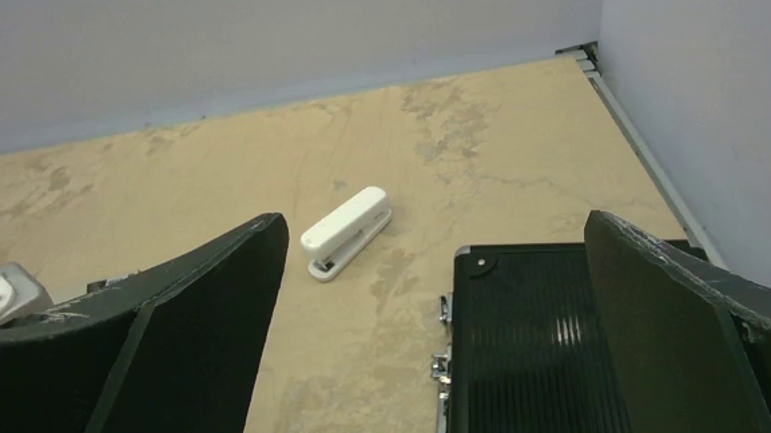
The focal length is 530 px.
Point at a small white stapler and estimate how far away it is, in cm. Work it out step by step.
Pixel: (342, 233)
Opposite edges: (328, 213), (362, 248)
Apparent size = sqrt((362 - 328)**2 + (248 - 213)**2) = 49 px
True size ~ 5.0 cm
Distance = focal length * true size / apparent size = 530 * 5.0 / 49 = 54.1 cm
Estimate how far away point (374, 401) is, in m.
0.42
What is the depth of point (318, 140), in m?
0.67
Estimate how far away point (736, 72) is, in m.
0.47
